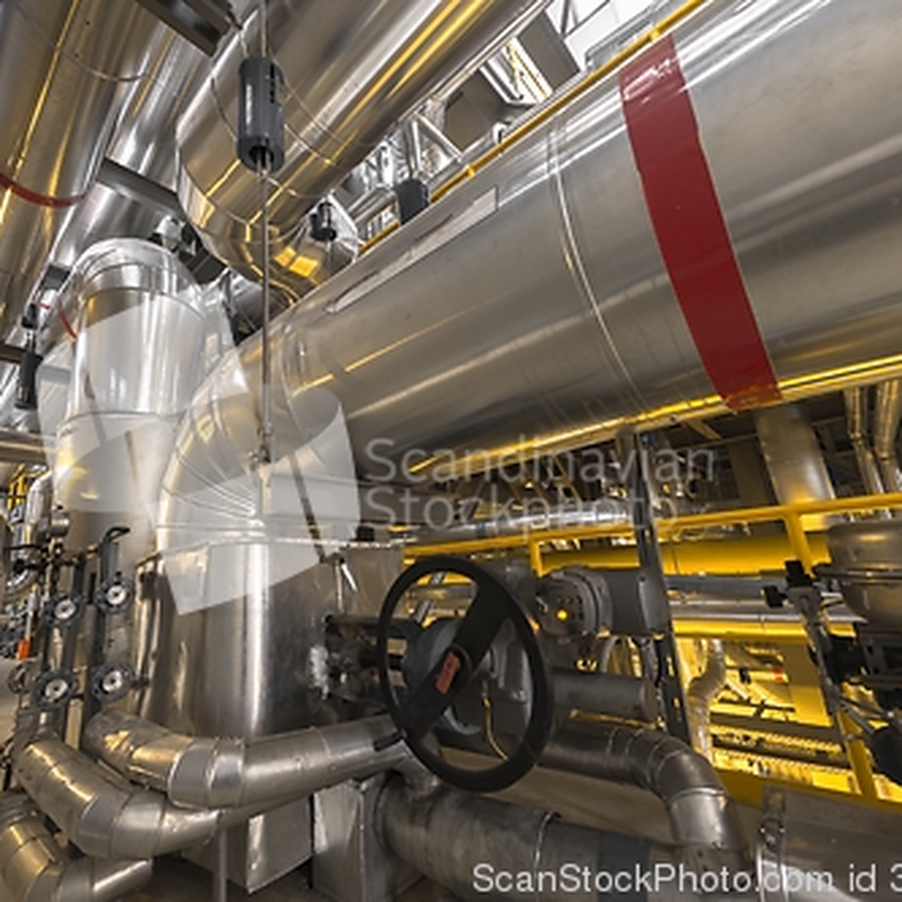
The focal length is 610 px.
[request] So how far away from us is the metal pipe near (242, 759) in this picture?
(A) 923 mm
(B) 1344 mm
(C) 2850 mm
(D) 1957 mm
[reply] B
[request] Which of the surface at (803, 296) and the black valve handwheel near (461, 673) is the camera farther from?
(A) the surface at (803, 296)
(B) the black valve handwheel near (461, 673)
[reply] B
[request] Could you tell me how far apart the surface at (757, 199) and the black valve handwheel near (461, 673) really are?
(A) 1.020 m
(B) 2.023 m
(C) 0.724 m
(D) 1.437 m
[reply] A
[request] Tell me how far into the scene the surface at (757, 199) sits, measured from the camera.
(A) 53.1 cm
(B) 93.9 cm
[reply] B
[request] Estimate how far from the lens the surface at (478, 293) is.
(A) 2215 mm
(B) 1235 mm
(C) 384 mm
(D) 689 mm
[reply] B
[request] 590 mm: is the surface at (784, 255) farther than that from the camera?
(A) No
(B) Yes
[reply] B
